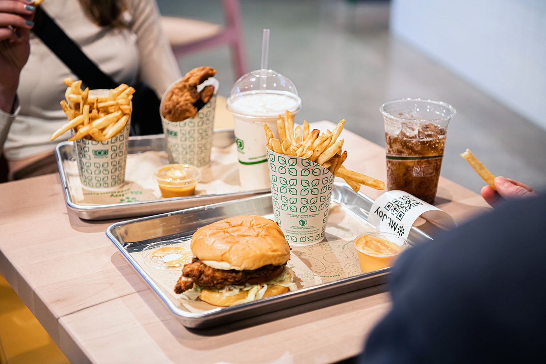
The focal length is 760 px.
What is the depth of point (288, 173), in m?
0.93
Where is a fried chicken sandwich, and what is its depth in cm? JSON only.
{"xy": [236, 262], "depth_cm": 80.2}
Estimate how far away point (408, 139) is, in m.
1.03
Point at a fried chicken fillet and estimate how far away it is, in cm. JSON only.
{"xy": [223, 276], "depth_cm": 81.1}
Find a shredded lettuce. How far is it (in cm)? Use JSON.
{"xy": [248, 287], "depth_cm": 82.0}
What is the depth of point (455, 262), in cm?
52.0
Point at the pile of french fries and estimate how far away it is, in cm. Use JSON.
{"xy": [317, 149], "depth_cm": 90.5}
